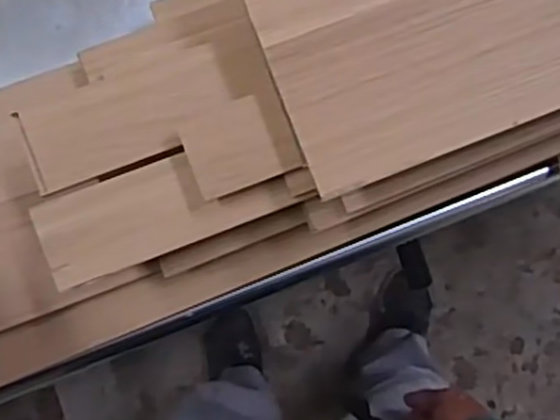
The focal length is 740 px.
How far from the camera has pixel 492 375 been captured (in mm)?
1414

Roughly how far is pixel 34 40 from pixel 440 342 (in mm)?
1057

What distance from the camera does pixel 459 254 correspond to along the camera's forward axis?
141.6 centimetres

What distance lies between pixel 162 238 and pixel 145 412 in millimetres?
979

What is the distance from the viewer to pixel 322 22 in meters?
0.42

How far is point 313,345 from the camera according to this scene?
1396 mm

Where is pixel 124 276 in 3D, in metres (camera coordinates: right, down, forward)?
(-0.109, 0.046, 0.513)

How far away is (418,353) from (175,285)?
78.2 centimetres

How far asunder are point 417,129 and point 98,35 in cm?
26.4

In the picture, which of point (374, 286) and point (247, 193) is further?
point (374, 286)

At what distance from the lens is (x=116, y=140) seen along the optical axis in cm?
44.9

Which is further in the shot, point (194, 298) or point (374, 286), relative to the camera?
point (374, 286)

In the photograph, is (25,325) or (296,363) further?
(296,363)

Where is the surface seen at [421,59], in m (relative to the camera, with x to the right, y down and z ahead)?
(0.080, -0.085, 0.419)

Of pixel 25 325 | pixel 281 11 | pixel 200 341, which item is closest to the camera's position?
pixel 281 11

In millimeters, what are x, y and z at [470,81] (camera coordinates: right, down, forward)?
(108, -73, 419)

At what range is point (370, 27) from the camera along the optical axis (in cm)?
42.1

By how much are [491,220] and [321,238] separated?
3.146ft

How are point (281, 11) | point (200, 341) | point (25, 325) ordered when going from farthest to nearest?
point (200, 341) → point (25, 325) → point (281, 11)

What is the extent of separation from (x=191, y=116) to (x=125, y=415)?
1026 mm

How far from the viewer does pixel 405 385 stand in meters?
0.90

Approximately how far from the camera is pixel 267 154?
436 millimetres

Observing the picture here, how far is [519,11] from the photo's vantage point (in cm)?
42.5
